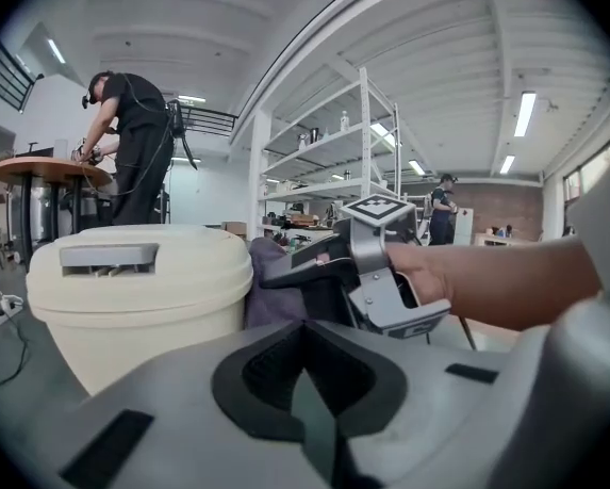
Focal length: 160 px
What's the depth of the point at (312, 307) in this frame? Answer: I'd say 161 millimetres.
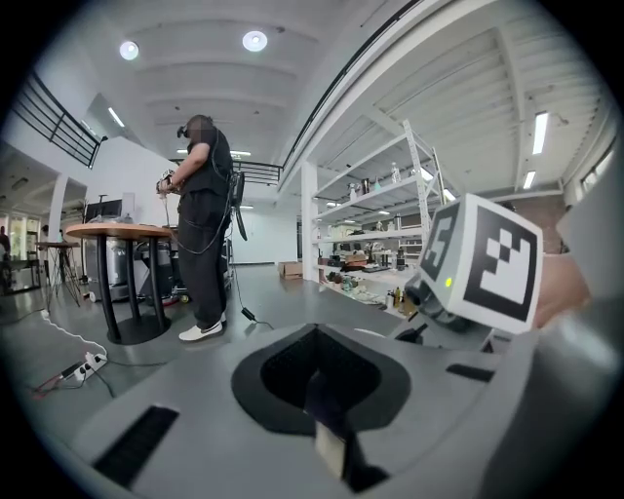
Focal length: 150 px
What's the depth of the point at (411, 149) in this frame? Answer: I'd say 939 millimetres.
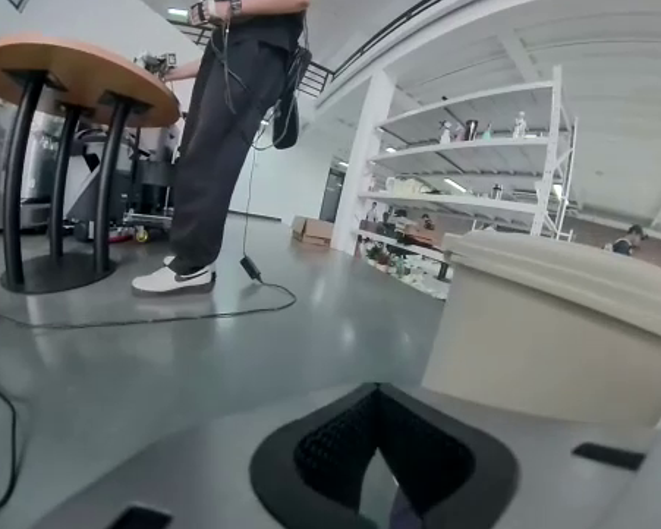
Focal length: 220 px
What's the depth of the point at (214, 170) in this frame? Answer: I'd say 738 millimetres.
